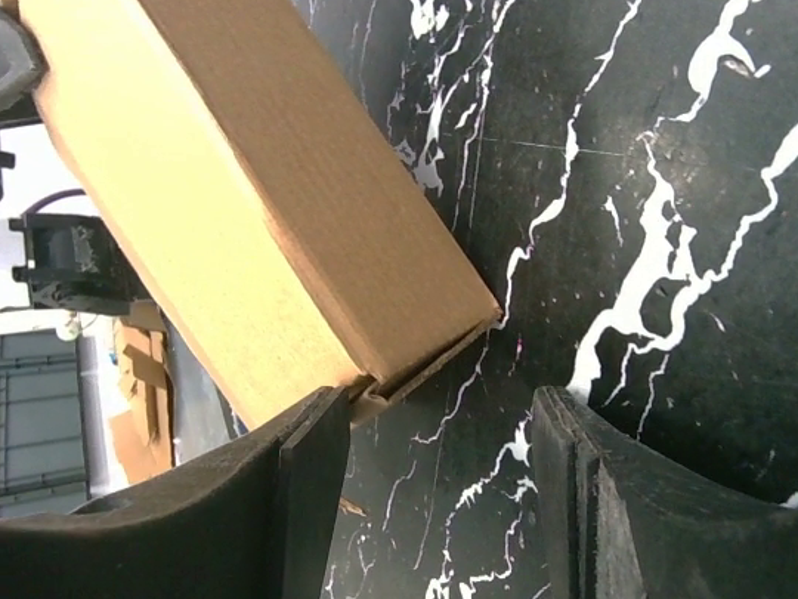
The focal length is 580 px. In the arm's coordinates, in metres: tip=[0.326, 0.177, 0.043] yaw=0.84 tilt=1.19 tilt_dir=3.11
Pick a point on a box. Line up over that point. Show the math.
Box: pixel (268, 216)
Where the gripper would land: (526, 387)
Gap right in the image ≈ -0.025 m
Gap up in the image ≈ 0.046 m
Image right, in the arm's axes = (cos(yaw), sin(yaw)) = (cos(0.84), sin(0.84)) = (0.667, 0.745)
Image up, in the arm's axes = (-sin(yaw), cos(yaw)) = (-0.745, 0.667)
Move = gap right × image right + gap up × image up = -0.025 × (0.667, 0.745) + 0.046 × (-0.745, 0.667) = (-0.051, 0.012) m
New position = tip + move = (0.326, 0.177) + (-0.051, 0.012) = (0.275, 0.189) m
Distance to move = √((-0.051)² + 0.012²) = 0.052 m
Lined up already (within 0.02 m)? 0.052 ≥ 0.02, so no
